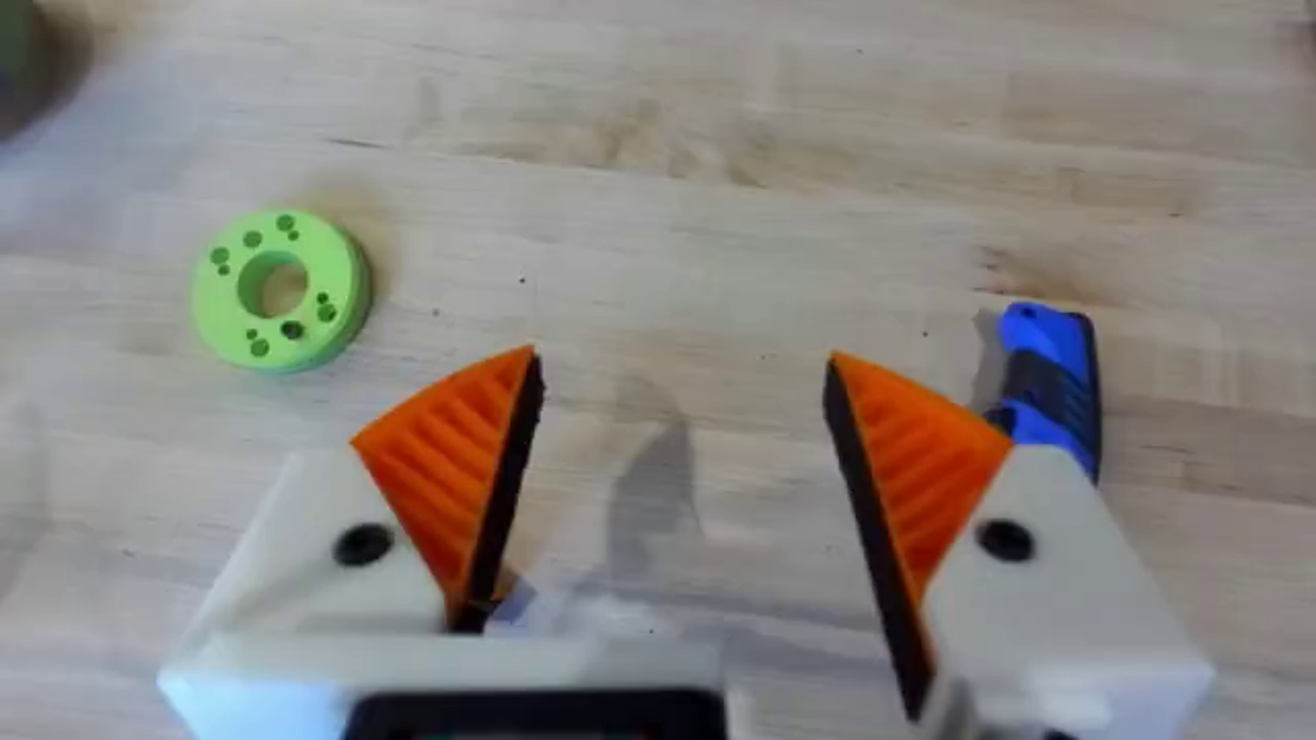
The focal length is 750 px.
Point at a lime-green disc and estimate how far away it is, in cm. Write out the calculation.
Position in the image: (284, 342)
Opposite edges: (192, 290), (369, 290)
Size in pixels = 369 − 192 = 177 px
True size ≈ 9.1 cm
Depth = focal length × true size ÷ size in pixels = 750 × 9.1 ÷ 177 = 38.6 cm
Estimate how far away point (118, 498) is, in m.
0.393
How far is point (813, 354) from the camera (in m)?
0.412
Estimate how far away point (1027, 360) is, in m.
0.381
